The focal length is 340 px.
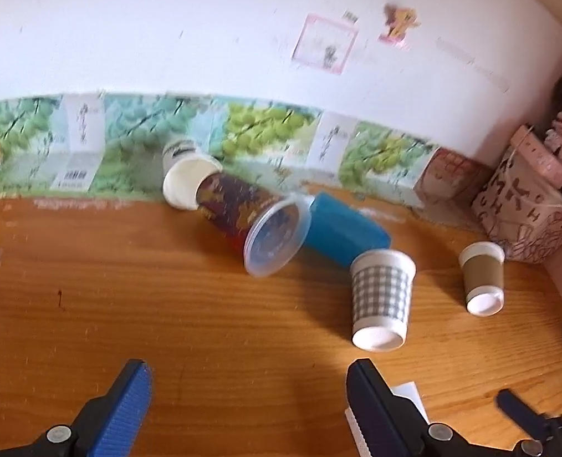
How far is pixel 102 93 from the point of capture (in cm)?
39.3

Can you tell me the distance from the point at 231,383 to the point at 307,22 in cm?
41.9

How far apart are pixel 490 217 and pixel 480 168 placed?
0.096m

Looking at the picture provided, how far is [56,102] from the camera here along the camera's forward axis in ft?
1.250

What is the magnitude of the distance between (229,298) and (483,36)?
523 millimetres

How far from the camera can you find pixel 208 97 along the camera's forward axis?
0.432m

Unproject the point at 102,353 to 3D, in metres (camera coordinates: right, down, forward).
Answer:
(-0.154, 0.105, 0.251)

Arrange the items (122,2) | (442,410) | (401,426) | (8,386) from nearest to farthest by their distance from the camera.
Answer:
(401,426) → (8,386) → (442,410) → (122,2)

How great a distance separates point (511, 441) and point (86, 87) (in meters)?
0.704

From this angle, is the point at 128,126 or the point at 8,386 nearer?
the point at 8,386

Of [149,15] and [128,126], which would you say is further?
[128,126]

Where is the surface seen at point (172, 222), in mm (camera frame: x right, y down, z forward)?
(-126, -9, 385)

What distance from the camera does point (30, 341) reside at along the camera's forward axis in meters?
0.234

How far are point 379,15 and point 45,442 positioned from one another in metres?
0.504

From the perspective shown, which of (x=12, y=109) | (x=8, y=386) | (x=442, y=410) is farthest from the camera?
(x=12, y=109)

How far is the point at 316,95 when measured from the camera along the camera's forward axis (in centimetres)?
45.5

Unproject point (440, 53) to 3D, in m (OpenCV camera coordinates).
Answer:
(0.239, -0.265, 0.418)

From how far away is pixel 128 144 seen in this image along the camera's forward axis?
17.95 inches

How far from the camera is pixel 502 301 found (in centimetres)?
38.0

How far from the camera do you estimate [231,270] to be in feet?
1.168

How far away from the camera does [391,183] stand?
1.901 ft

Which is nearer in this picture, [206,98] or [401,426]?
[401,426]

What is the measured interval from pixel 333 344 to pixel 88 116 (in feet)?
1.424
